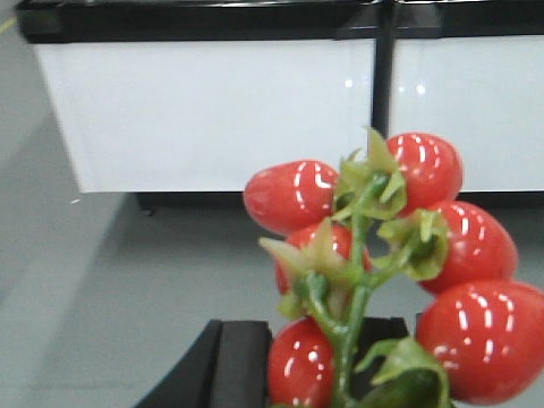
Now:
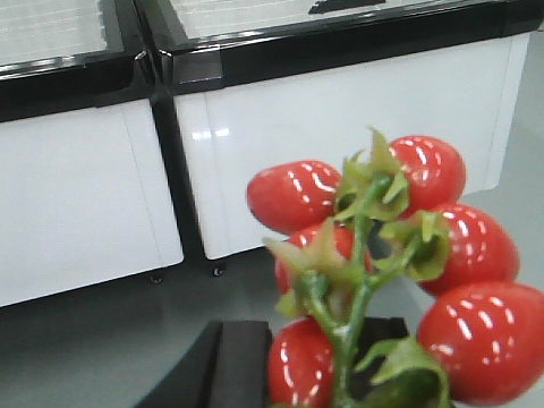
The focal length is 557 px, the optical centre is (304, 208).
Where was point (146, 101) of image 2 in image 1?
[373, 40]
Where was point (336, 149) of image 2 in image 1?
[529, 114]
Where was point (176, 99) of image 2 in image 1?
[396, 42]
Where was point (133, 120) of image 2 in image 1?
[358, 56]
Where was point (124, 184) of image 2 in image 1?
[336, 109]
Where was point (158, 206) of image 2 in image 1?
[358, 135]
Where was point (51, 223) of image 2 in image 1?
[275, 131]
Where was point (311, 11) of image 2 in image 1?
out of view
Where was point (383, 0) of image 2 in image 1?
out of view
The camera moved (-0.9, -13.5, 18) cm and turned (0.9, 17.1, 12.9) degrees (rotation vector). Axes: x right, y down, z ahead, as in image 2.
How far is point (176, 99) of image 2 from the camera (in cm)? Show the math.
Same point in image 1: (396, 42)
Lens distortion: small
With the camera's turn undone = (396, 42) rotated by (-0.9, -17.1, -12.9) degrees = (191, 53)
Disparity in y = 53 - 99 = -46 px
Pixels from centre = 53 - 208 = -155 px
Depth = (focal length * move down - pixels from centre * move ahead) / disparity = (557 * (-13.5) - (-155) * 18) / (-46) = (-7519.5 - (-2790)) / (-46) = -4729.5 / (-46) = 102.8 cm
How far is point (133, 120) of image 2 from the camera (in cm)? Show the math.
Same point in image 1: (358, 56)
Lens distortion: small
With the camera's turn undone = (358, 56) rotated by (-0.9, -17.1, -12.9) degrees = (156, 72)
Disparity in y = 72 - 120 = -48 px
Pixels from centre = 72 - 208 = -136 px
Depth = (focal length * move down - pixels from centre * move ahead) / disparity = (557 * (-13.5) - (-136) * 18) / (-48) = (-7519.5 - (-2448)) / (-48) = -5071.5 / (-48) = 105.7 cm
